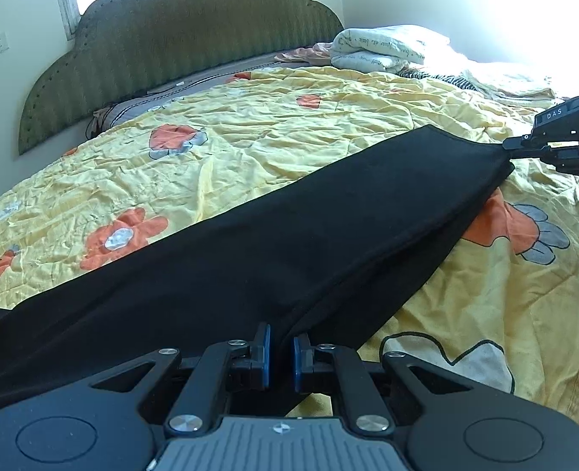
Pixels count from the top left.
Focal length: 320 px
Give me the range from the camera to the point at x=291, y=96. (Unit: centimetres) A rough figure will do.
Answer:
Around 60 cm
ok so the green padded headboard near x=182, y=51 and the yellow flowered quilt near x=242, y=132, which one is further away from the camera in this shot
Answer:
The green padded headboard
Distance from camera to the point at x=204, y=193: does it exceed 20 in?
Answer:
No
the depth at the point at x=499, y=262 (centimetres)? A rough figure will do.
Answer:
Around 19 cm
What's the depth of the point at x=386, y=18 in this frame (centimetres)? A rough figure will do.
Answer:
Around 174 cm
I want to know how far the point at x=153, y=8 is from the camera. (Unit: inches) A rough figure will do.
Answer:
Around 44 in
